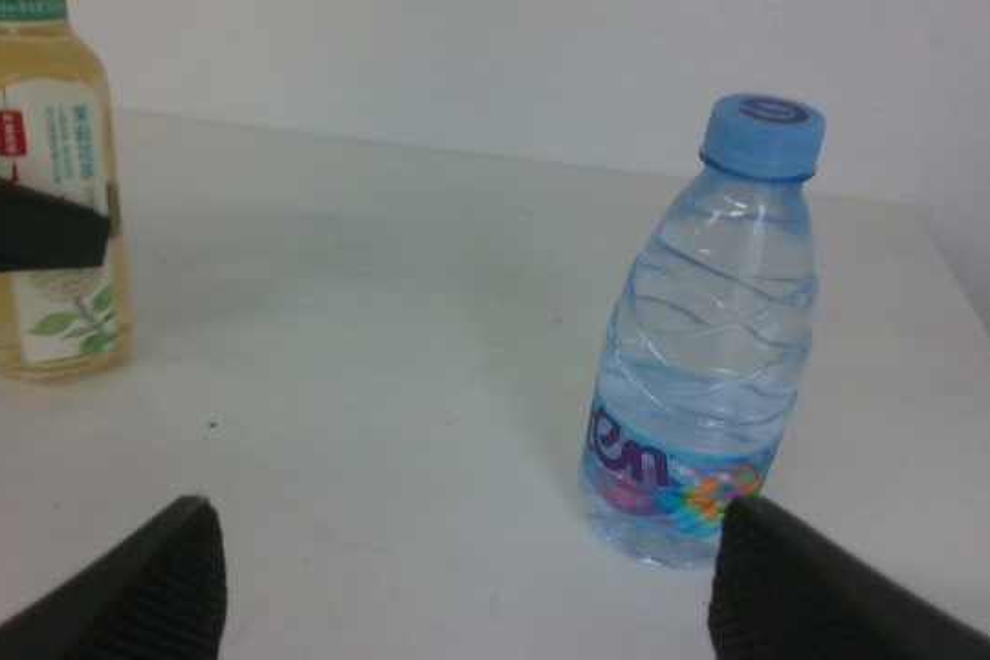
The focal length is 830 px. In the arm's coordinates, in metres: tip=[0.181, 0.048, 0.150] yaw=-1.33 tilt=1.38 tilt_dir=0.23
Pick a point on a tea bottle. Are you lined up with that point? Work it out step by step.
Tea bottle: at (46, 136)
Spot straight below the gripper: below the picture
Error right in the picture ≈ -0.146 m
Error up in the picture ≈ 0.210 m
Picture right, in the arm's axes = (cos(yaw), sin(yaw)) = (cos(-1.33), sin(-1.33)) = (0.238, -0.971)
Picture up, in the arm's axes = (-sin(yaw), cos(yaw)) = (0.971, 0.238)
Move = error right × picture right + error up × picture up = -0.146 × (0.238, -0.971) + 0.210 × (0.971, 0.238) = (0.169, 0.192) m
Goal = tip + move = (0.181, 0.048) + (0.169, 0.192) = (0.350, 0.240) m
Length of the move = √(0.169² + 0.192²) = 0.256 m
Lined up (within 0.02 m)? 0.256 ≥ 0.02, so no
